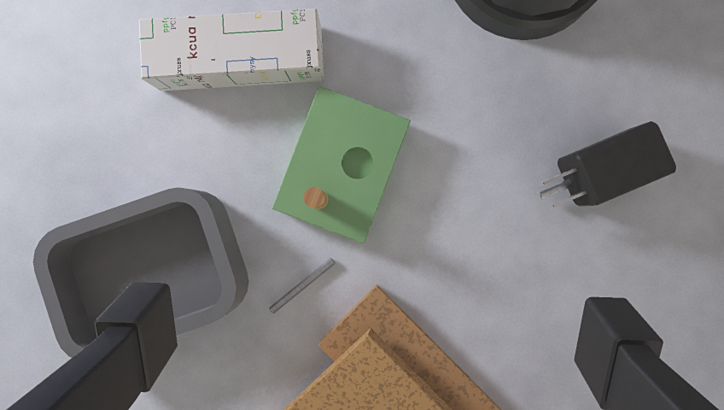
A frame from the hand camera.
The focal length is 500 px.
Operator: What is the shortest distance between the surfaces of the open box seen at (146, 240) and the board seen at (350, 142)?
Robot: about 0.027 m
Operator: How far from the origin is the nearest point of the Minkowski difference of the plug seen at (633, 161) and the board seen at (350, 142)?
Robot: about 0.075 m
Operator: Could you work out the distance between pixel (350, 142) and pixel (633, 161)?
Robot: about 0.144 m
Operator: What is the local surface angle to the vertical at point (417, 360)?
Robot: about 90°
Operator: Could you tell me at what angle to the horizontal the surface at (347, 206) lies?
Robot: about 0°
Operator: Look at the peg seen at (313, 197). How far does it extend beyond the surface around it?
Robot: about 0.025 m
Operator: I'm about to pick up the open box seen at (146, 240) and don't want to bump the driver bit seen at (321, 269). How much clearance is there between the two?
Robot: about 0.015 m
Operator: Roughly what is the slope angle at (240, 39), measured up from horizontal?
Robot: about 0°
